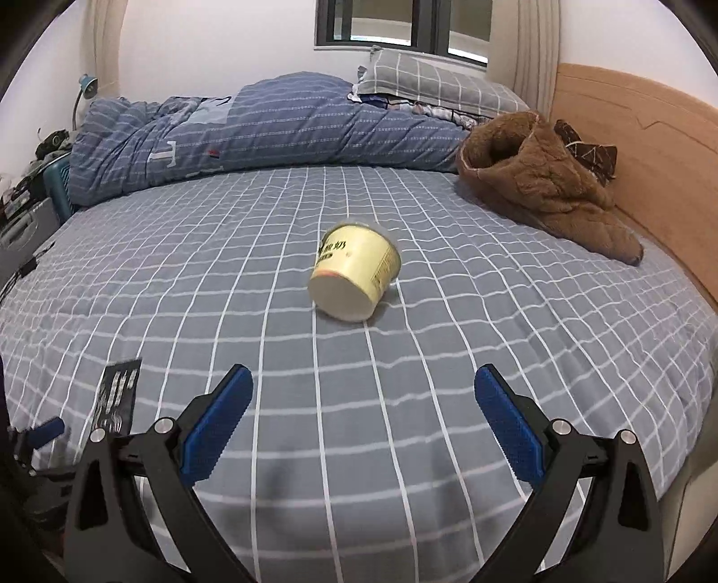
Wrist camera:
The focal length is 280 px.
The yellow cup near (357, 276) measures 7 cm across.
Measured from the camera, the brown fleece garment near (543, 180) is 43 cm away.
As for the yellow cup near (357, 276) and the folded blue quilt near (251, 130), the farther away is the folded blue quilt.
